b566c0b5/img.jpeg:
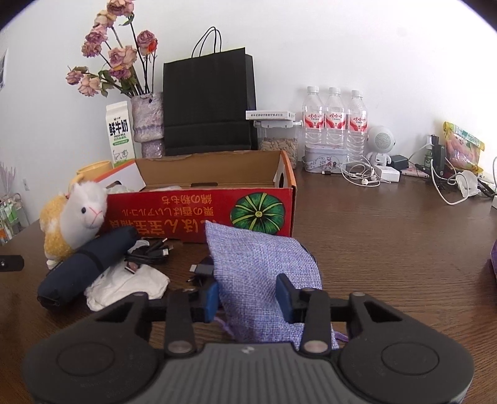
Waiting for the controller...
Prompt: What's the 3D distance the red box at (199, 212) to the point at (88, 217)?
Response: The red box at (199, 212) and the point at (88, 217) are 12.7 cm apart.

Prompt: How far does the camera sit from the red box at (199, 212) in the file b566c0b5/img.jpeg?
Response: From where the picture was taken, the red box at (199, 212) in the file b566c0b5/img.jpeg is about 25.4 cm away.

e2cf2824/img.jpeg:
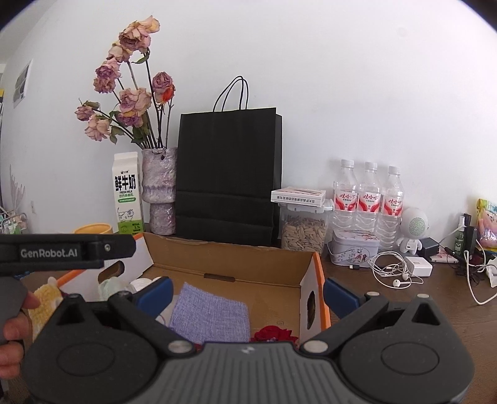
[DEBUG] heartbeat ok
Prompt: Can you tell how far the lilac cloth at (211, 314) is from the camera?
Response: Relative to the camera, the lilac cloth at (211, 314) sits at a depth of 27.5 cm.

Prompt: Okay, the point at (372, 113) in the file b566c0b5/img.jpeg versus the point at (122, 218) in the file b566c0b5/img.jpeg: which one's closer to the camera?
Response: Between the point at (122, 218) in the file b566c0b5/img.jpeg and the point at (372, 113) in the file b566c0b5/img.jpeg, the nearer to the camera turns out to be the point at (122, 218) in the file b566c0b5/img.jpeg.

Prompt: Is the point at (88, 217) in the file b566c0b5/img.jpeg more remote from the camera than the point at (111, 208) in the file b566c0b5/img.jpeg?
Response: no

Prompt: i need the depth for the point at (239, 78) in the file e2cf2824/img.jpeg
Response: From the lens, the point at (239, 78) in the file e2cf2824/img.jpeg is about 55.0 cm away.

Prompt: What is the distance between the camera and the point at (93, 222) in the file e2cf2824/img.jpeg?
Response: The range from the camera to the point at (93, 222) in the file e2cf2824/img.jpeg is 85.6 cm.

